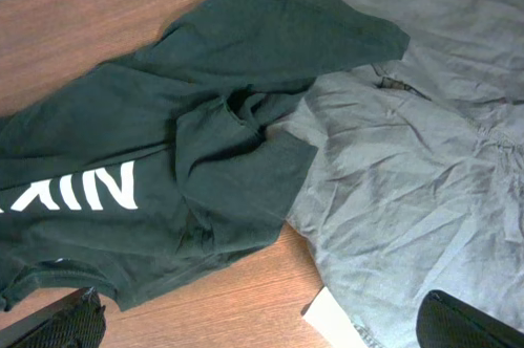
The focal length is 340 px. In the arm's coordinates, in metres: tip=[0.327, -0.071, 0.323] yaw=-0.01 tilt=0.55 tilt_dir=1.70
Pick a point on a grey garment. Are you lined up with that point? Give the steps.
Grey garment: at (439, 208)
Where the gripper would land: (285, 241)
Offset right in the picture ≈ 0.171 m
Offset up in the picture ≈ 0.039 m
Picture right, in the arm's axes = (cos(yaw), sin(yaw)) = (cos(-0.01), sin(-0.01)) = (1.000, -0.010)
Picture up, in the arm's axes = (-sin(yaw), cos(yaw)) = (0.010, 1.000)
Move = offset right · picture right + offset up · picture up = 0.171 · (1.000, -0.010) + 0.039 · (0.010, 1.000) = (0.171, 0.037) m
New position = tip + move = (0.327, -0.071) + (0.171, 0.037) = (0.498, -0.034) m
Length of the move = √(0.171² + 0.037²) = 0.175 m
Lined up (within 0.02 m)? 0.175 ≥ 0.02, so no
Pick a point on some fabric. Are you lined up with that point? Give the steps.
Fabric: at (112, 190)
Where the gripper would land: (285, 241)
Offset right in the picture ≈ -0.217 m
Offset up in the picture ≈ 0.062 m
Picture right, in the arm's axes = (cos(yaw), sin(yaw)) = (cos(-0.01), sin(-0.01)) = (1.000, -0.010)
Picture up, in the arm's axes = (-sin(yaw), cos(yaw)) = (0.010, 1.000)
Move = offset right · picture right + offset up · picture up = -0.217 · (1.000, -0.010) + 0.062 · (0.010, 1.000) = (-0.216, 0.064) m
New position = tip + move = (0.327, -0.071) + (-0.216, 0.064) = (0.111, -0.007) m
Length of the move = √((-0.216)² + 0.064²) = 0.225 m
Lined up (within 0.02 m)? 0.225 ≥ 0.02, so no
